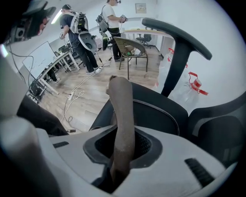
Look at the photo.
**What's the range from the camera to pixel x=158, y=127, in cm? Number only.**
20.9

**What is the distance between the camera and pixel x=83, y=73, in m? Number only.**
1.460

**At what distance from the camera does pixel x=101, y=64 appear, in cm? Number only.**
158.8

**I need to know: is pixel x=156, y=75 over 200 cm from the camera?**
No.

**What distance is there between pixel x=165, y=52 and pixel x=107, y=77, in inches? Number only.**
66.0

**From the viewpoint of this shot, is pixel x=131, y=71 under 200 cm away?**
Yes.

